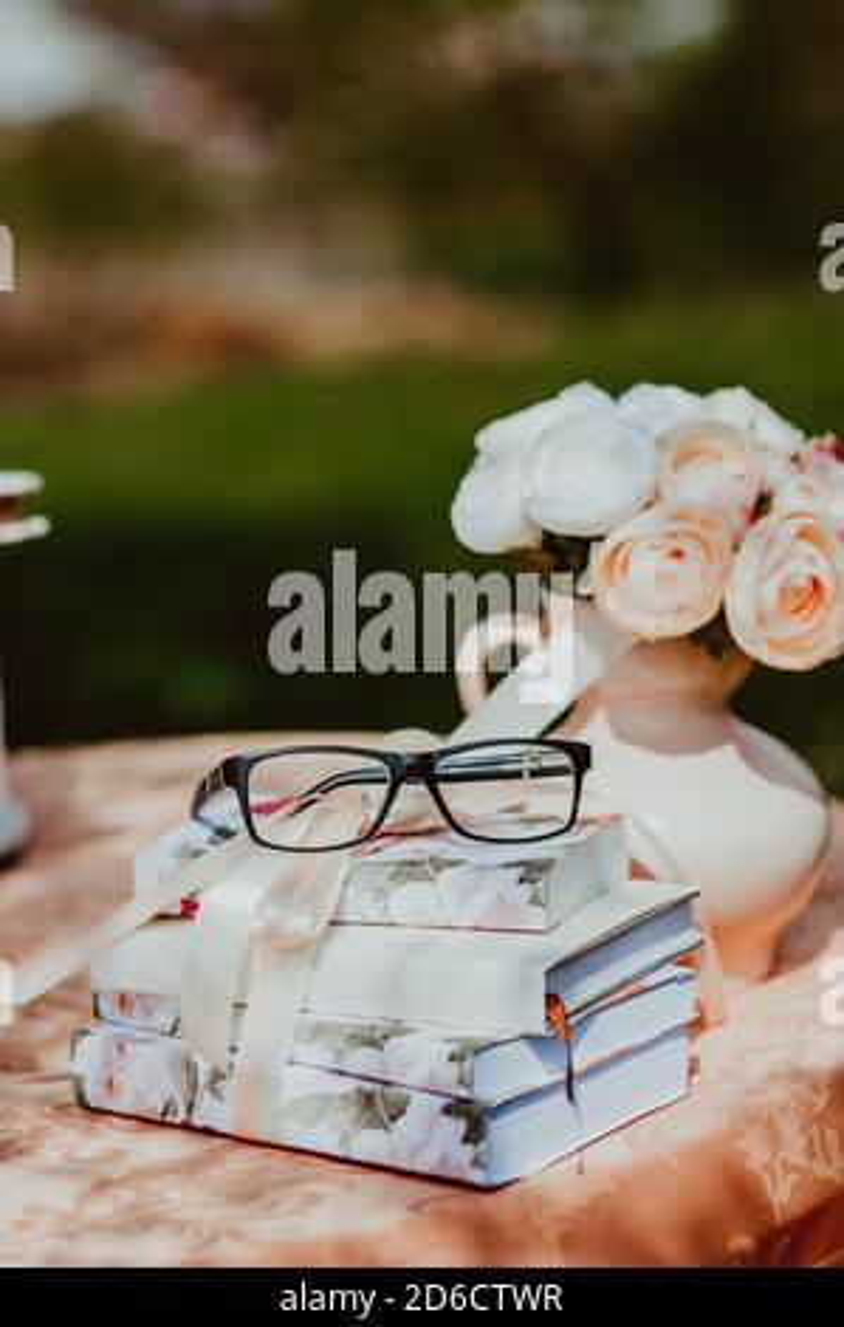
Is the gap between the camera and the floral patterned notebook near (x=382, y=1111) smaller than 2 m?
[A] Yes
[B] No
A
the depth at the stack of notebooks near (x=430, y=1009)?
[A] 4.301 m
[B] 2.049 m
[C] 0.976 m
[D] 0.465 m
C
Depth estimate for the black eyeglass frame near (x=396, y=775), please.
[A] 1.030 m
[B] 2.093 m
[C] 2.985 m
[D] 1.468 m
A
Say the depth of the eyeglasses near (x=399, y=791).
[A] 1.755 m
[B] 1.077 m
B
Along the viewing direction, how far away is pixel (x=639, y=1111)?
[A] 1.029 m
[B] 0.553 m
A
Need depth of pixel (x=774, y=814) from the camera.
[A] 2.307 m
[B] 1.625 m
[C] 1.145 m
C
